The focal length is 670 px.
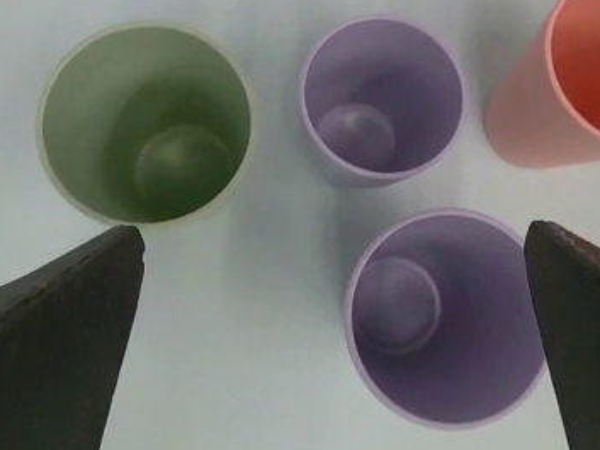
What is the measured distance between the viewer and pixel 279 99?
1.308 ft

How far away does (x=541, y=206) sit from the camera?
400 millimetres

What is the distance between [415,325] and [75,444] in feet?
0.951

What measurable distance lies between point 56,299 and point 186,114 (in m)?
0.280

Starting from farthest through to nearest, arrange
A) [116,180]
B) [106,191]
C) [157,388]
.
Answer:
[157,388] → [116,180] → [106,191]

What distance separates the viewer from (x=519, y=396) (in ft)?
0.869

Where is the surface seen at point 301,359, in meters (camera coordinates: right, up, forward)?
(0.002, -0.075, 0.385)

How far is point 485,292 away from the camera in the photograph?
0.325 meters

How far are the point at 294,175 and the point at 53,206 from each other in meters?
0.139

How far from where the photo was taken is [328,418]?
383mm

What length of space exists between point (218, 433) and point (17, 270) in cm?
14.4

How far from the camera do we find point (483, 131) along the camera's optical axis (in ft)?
1.325

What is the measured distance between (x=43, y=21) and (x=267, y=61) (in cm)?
13.6

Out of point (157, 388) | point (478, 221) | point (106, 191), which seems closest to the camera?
point (478, 221)

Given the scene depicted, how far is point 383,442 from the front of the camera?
1.258 feet

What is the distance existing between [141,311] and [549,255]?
0.289 meters

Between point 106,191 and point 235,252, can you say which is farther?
point 235,252

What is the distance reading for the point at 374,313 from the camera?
1.273 feet

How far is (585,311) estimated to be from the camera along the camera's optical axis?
11.3 centimetres

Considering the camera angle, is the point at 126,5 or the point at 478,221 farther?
the point at 126,5

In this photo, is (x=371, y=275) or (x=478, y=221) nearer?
(x=478, y=221)

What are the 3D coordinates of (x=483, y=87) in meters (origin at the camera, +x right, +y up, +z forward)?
(0.116, 0.087, 0.406)

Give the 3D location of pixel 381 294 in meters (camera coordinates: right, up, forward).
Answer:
(0.048, -0.040, 0.389)
